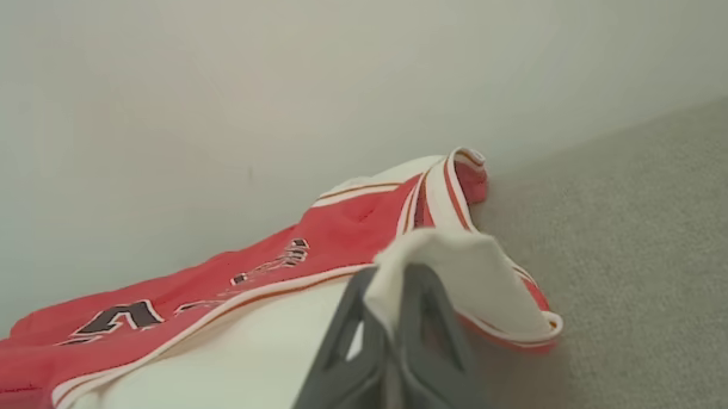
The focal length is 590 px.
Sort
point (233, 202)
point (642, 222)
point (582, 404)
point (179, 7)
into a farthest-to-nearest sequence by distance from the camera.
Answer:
point (233, 202) → point (179, 7) → point (642, 222) → point (582, 404)

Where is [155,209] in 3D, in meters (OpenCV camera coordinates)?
(-0.209, 0.006, 0.613)

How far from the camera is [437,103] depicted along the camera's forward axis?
53.4 centimetres

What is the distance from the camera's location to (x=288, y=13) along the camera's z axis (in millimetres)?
509

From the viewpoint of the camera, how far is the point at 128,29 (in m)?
0.53

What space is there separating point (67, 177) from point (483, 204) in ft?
1.41

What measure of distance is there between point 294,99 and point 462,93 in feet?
0.49

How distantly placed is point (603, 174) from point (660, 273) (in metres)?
0.11

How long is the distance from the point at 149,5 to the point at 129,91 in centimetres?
8.1

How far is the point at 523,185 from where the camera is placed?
38.4 centimetres

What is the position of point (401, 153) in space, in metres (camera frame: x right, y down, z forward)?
(0.037, -0.048, 0.558)

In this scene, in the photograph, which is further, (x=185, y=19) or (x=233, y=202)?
(x=233, y=202)

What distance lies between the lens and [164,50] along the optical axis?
534mm

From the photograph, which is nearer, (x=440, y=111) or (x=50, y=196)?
(x=440, y=111)

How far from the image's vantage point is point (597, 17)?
486mm

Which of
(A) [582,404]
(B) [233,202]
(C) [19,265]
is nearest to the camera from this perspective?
(A) [582,404]

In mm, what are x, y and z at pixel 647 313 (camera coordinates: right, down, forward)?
(125, 47, 244)

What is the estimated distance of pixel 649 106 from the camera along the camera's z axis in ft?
1.69

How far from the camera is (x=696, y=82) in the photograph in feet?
1.65

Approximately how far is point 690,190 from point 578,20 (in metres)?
0.23

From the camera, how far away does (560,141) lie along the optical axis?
1.764 ft

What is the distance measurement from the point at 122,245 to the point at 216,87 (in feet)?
0.70

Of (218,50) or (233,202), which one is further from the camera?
(233,202)
